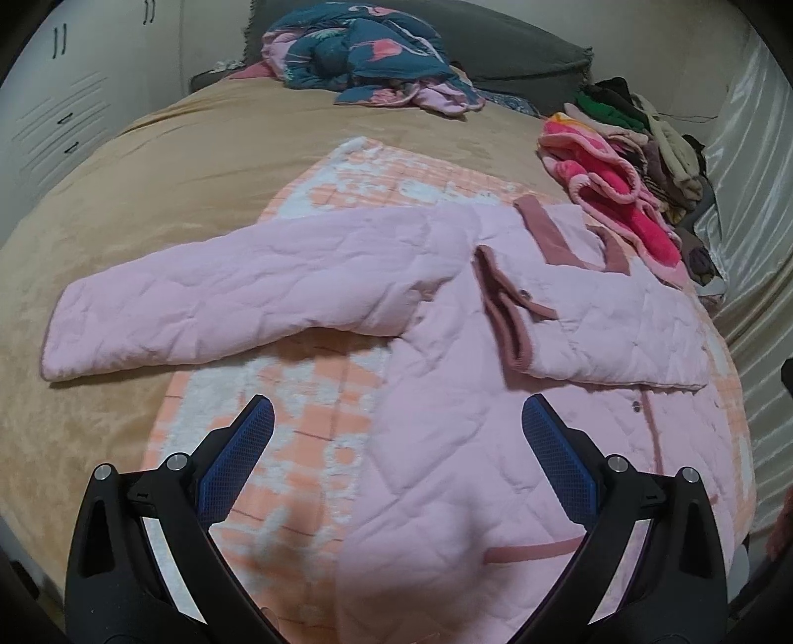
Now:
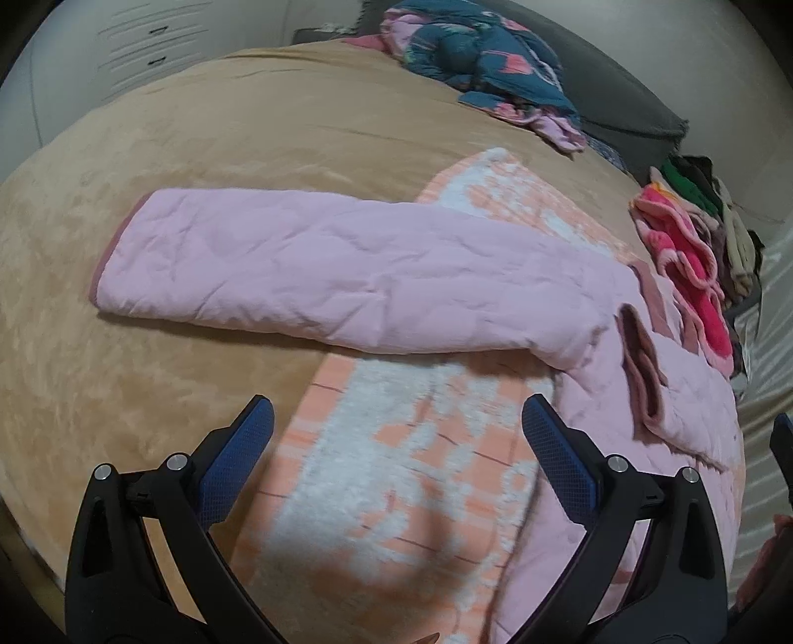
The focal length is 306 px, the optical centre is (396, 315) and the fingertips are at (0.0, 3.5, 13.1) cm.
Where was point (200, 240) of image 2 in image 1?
[93, 314]
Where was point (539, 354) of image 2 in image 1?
[341, 328]
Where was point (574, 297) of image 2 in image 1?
[400, 260]
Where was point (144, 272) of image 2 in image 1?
[65, 347]
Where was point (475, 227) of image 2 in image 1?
[293, 228]
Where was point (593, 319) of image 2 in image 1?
[415, 276]
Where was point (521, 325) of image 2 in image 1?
[300, 308]
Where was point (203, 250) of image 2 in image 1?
[94, 321]
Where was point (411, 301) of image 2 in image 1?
[211, 316]
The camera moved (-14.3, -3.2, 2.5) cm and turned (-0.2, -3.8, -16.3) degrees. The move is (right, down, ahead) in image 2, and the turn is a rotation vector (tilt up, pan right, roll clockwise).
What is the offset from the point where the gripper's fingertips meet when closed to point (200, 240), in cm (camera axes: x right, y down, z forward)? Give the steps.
In image 1: (93, 314)
Lens distortion: too large to triangulate
Depth by eye ~ 20.0 cm
Right of the camera ~ -15.4 cm
Down from the camera ~ -5.9 cm
From the fingertips = (right, down, depth) - fingertips = (-15.4, -5.9, 20.0) - (0.0, 3.5, 13.1) = (-15.4, -9.4, 6.9) cm
Between the fingers? no
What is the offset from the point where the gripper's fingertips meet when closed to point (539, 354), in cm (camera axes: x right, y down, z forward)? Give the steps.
In image 1: (341, 328)
Lens distortion: too large to triangulate
Depth by eye ~ 22.1 cm
Right of the camera ~ 11.4 cm
Down from the camera ~ 3.1 cm
From the fingertips = (right, down, depth) - fingertips = (11.4, 3.1, 22.1) - (0.0, 3.5, 13.1) = (11.4, -0.4, 9.0) cm
Between the fingers? no
